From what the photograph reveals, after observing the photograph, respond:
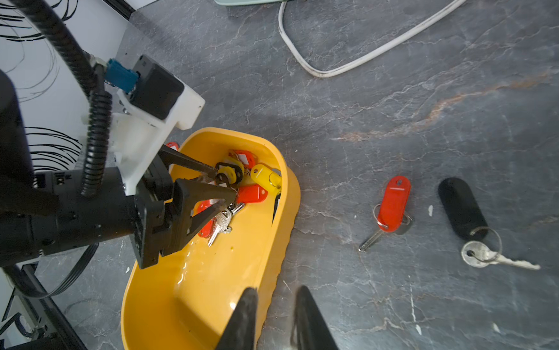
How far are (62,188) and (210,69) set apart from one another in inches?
11.86

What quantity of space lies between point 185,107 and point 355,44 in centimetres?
21.4

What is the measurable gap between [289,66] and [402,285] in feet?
0.886

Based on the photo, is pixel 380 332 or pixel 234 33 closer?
pixel 380 332

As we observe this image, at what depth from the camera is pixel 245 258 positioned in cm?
25.9

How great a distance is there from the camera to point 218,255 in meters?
0.278

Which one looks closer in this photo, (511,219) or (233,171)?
(511,219)

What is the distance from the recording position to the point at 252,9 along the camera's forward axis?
1.187 ft

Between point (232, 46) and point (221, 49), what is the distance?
0.091 ft

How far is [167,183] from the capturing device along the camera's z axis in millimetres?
179

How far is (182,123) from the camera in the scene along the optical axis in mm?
168

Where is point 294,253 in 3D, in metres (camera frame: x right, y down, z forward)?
(0.015, 0.079, 0.235)

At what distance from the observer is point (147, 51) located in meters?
0.513

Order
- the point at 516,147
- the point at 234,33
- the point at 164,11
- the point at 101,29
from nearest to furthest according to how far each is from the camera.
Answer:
the point at 516,147, the point at 234,33, the point at 164,11, the point at 101,29

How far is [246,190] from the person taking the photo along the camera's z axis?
0.275 metres

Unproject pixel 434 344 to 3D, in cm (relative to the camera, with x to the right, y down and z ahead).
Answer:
(11.9, 12.1, 17.0)

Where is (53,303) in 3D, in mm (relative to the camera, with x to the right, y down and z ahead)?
(-474, 251, 447)

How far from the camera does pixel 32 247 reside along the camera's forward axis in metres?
0.132

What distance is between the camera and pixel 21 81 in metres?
0.496

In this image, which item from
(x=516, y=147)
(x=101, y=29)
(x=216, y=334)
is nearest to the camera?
(x=516, y=147)

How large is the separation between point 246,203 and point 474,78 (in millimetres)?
260

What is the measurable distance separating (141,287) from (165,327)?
0.176 ft

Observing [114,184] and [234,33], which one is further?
[234,33]
